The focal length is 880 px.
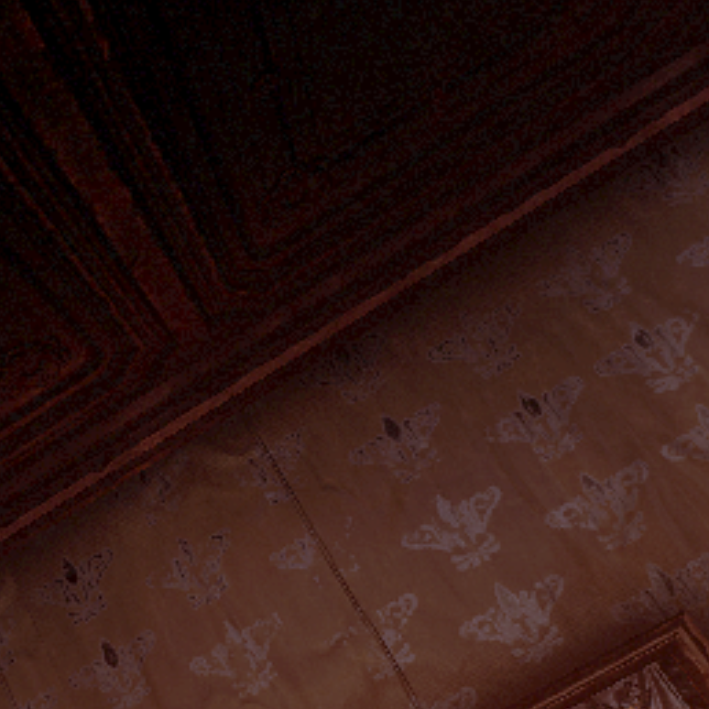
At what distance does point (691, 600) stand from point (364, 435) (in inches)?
42.9

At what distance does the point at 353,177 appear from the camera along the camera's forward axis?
2.77 m

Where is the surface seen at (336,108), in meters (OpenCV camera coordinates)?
(-0.07, -0.62, 2.49)

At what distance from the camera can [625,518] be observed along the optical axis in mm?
2802

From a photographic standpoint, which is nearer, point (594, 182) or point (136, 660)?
point (136, 660)

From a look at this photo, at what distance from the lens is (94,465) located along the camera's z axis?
2.98m

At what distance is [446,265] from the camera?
3117 mm

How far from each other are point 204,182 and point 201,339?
0.71m

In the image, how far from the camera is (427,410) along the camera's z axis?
9.86 ft

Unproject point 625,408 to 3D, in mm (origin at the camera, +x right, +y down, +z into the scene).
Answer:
(811, 193, 2946)

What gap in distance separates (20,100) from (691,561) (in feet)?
7.22

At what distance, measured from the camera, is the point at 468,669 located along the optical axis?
2.65 meters

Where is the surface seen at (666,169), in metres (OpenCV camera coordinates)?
(0.97, -0.56, 3.27)

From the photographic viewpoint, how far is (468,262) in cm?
317

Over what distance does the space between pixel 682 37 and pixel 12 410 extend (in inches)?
95.0

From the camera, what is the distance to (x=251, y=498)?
2.94 m

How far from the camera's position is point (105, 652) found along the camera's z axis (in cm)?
276

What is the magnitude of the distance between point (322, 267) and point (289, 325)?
0.22 m

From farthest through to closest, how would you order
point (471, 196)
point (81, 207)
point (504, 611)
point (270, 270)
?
point (471, 196) > point (270, 270) > point (504, 611) > point (81, 207)

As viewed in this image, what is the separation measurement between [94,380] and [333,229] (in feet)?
2.93

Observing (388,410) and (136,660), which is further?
(388,410)

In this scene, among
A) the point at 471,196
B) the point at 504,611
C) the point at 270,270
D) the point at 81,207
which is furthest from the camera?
the point at 471,196

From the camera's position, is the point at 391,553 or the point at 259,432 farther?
the point at 259,432
